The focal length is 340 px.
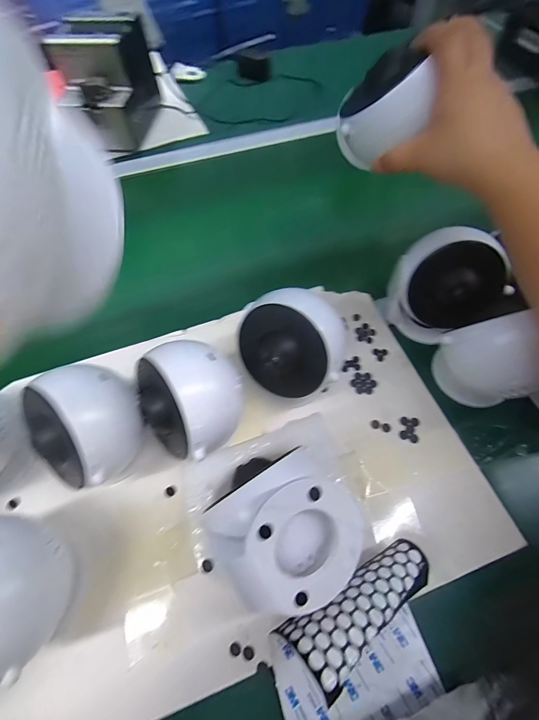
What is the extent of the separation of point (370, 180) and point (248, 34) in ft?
1.892

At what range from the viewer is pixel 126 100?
0.587 m

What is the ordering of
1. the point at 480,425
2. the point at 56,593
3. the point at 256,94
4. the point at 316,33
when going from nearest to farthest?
the point at 56,593
the point at 480,425
the point at 256,94
the point at 316,33

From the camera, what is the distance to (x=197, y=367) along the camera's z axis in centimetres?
28.5

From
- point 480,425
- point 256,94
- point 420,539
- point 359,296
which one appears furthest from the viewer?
point 256,94

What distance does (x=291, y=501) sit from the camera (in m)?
0.222

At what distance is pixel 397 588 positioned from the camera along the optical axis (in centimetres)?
25.1

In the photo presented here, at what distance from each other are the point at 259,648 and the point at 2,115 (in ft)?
1.199

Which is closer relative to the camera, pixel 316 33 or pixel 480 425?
pixel 480 425

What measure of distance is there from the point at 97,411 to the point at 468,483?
356mm

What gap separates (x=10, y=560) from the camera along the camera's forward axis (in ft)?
0.806

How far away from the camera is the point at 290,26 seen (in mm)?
976

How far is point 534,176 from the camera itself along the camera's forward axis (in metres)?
0.252

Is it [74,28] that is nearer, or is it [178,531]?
[178,531]

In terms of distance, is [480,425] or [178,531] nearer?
[178,531]

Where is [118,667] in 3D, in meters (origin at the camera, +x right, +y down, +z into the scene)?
(-0.125, 0.255, 0.285)

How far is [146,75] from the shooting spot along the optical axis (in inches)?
25.78

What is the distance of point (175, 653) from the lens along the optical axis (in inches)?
11.38

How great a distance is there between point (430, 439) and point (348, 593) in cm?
18.2

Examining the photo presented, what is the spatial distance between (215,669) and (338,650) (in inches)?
5.13

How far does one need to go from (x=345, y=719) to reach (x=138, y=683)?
16.6cm

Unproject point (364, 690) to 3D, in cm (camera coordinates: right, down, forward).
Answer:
(7.5, 25.9, 26.9)

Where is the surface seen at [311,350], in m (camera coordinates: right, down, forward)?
(0.038, -0.009, 0.310)
